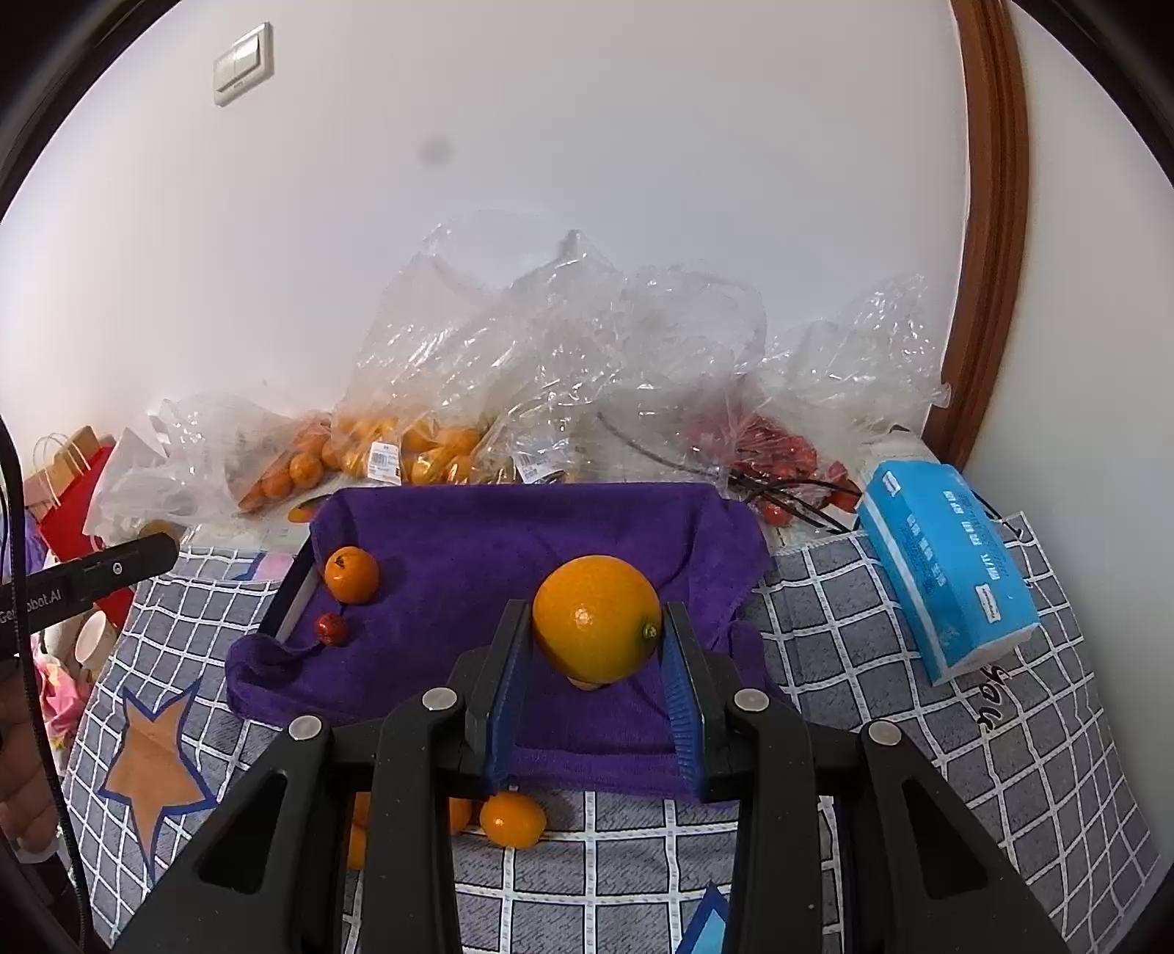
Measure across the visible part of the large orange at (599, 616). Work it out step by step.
Physical size ≈ 3.2 cm
Edges: (553, 663), (642, 573)
Apparent size = √((642 - 553)² + (663 - 573)²) = 127 px
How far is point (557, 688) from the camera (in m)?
0.251
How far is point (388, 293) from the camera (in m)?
0.321
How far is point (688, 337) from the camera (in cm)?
25.4
